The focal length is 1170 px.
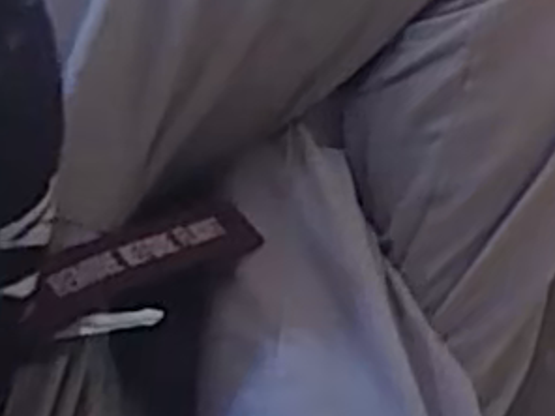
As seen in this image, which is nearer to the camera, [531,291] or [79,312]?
[79,312]

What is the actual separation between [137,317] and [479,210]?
17.3 centimetres

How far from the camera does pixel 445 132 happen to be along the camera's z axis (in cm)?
58.7

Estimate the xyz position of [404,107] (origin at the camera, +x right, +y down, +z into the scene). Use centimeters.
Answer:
(6.4, -5.1, 59.6)

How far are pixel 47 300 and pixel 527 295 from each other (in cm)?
23.7

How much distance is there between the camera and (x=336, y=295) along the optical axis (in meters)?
0.555

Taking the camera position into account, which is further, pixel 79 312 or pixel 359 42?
pixel 359 42

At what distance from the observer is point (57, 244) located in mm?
558

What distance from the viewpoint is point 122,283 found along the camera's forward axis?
0.553 metres

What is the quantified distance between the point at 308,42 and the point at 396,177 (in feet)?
0.275

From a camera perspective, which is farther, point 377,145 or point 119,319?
point 377,145

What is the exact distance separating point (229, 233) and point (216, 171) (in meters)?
0.052

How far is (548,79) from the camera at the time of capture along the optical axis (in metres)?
0.577

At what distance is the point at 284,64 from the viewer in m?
0.617

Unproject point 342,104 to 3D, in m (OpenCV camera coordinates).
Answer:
(0.034, -0.055, 0.619)

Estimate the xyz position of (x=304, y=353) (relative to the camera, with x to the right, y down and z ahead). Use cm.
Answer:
(1.3, 6.5, 53.9)

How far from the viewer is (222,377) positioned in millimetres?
558

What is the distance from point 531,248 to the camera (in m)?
0.609

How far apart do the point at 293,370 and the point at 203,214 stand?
10.4 cm

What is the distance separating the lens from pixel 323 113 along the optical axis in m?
0.624

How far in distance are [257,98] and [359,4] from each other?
0.243 feet
